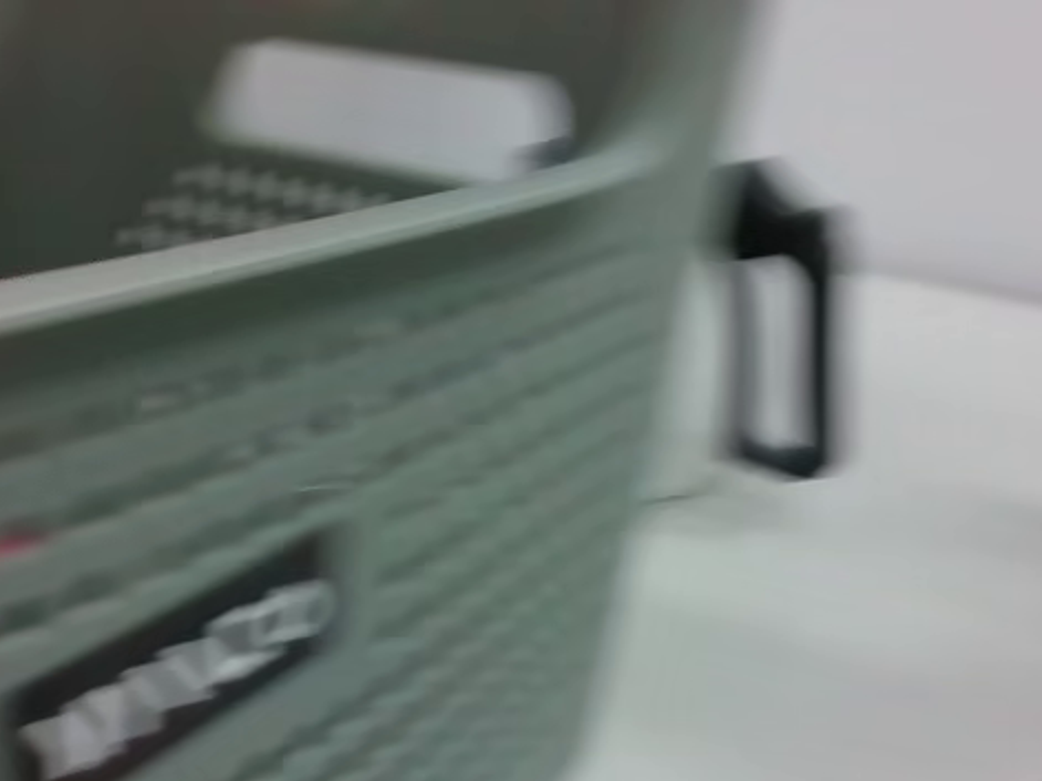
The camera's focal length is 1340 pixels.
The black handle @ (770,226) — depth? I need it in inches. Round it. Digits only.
17
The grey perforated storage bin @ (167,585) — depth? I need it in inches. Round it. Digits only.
7
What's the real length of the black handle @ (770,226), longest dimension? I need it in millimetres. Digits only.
98
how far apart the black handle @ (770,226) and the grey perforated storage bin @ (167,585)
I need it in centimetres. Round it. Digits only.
33
